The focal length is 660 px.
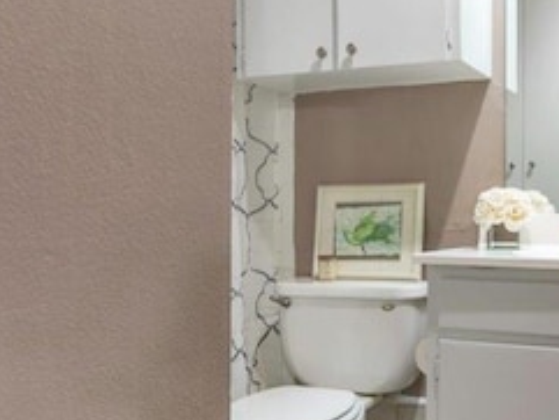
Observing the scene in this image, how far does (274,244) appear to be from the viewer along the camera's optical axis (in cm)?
248

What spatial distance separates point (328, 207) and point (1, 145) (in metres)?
1.77

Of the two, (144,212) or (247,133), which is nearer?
(144,212)

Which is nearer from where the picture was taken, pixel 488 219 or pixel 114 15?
pixel 114 15

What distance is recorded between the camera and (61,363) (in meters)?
0.70

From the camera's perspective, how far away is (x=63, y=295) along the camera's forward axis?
701 mm

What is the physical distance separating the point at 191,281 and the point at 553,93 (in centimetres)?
162

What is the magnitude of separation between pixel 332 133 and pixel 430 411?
1.09 metres

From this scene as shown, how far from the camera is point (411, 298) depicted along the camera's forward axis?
6.60ft

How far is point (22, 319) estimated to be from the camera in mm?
667

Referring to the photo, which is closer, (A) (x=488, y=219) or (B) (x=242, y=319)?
(A) (x=488, y=219)

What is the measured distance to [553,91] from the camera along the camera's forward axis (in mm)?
2024

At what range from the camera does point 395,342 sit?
2040mm

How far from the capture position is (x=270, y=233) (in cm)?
247

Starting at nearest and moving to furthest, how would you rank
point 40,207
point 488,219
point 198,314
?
1. point 40,207
2. point 198,314
3. point 488,219

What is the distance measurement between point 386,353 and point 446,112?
816mm

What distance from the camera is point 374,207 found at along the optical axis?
2.27 m

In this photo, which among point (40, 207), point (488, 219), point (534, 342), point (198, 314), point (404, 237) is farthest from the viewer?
point (404, 237)

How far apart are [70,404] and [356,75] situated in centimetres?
169

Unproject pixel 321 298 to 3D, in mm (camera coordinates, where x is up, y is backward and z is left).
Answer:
(-282, -2150, -151)

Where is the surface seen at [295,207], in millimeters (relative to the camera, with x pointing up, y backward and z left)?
(11, -2466, -80)

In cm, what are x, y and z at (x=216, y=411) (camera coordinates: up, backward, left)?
(-25, -88, 7)

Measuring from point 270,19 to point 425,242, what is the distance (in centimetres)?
91
